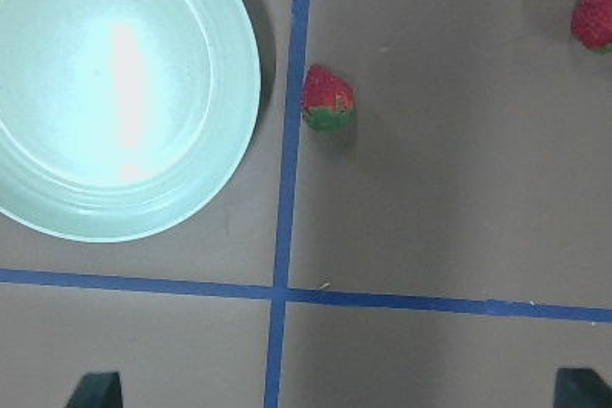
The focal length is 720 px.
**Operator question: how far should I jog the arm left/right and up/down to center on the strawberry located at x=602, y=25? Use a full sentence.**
The sideways and vertical offset from the gripper's axis to the strawberry located at x=602, y=25 is 0.151 m right and 0.089 m up.

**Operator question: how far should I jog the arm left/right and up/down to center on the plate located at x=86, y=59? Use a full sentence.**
The sideways and vertical offset from the gripper's axis to the plate located at x=86, y=59 is 0.134 m left and 0.072 m up.

